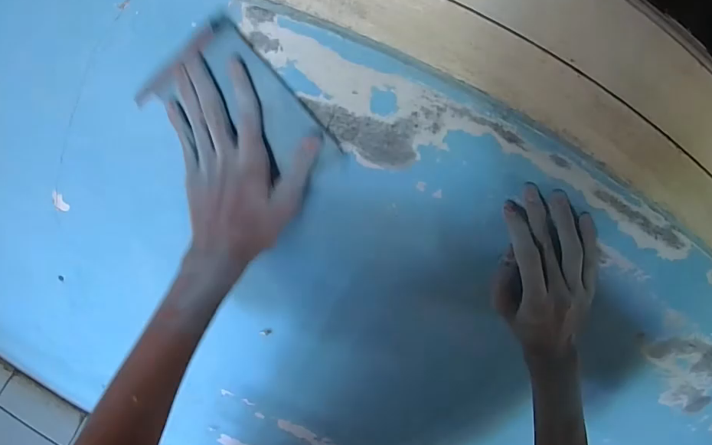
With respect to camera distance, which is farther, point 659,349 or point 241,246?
point 659,349

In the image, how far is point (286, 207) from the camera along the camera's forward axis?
36.4 centimetres

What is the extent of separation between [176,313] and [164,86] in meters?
0.178

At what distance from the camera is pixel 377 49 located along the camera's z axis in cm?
29.2

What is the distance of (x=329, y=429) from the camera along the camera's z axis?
0.736 metres

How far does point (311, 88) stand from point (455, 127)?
4.02 inches

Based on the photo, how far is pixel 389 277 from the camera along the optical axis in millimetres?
436

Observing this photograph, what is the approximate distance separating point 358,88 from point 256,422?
691mm

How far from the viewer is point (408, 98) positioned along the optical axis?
0.308 metres

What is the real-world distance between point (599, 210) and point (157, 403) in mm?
372

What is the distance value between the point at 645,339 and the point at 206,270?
0.417 meters

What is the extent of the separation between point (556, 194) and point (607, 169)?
0.044 metres

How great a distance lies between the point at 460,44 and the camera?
276 millimetres

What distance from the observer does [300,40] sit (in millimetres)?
296

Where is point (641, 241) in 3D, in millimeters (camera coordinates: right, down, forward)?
(232, 9, 328)

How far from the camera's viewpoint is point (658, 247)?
0.326 m

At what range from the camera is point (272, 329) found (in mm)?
556

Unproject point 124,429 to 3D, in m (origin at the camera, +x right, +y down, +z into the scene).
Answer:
(-0.171, 0.158, 0.301)

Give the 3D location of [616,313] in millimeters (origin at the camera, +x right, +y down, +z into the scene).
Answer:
(249, 77, 387)
